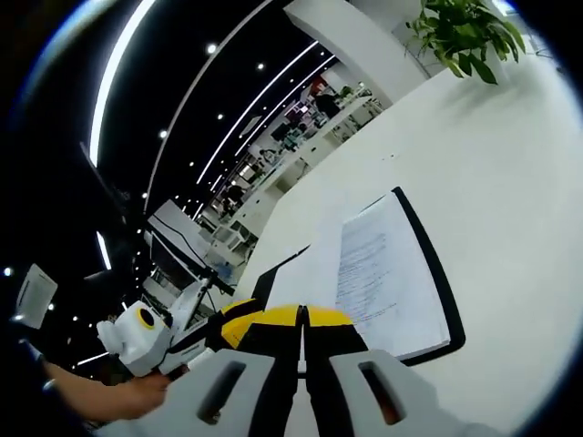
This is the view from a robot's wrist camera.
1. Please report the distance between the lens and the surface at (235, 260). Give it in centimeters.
Roughly 355.2 centimetres.
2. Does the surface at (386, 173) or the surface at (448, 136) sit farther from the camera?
The surface at (386, 173).
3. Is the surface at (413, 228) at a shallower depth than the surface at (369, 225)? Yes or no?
Yes.
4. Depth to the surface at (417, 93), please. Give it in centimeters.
Roughly 64.1 centimetres.
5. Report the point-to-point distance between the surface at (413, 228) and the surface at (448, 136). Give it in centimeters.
Roughly 26.5 centimetres.
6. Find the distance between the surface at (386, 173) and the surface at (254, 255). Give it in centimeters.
Roughly 63.4 centimetres.
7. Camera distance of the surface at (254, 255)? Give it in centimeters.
Roughly 83.0 centimetres.
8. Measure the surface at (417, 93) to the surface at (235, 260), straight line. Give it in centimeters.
Roughly 368.6 centimetres.
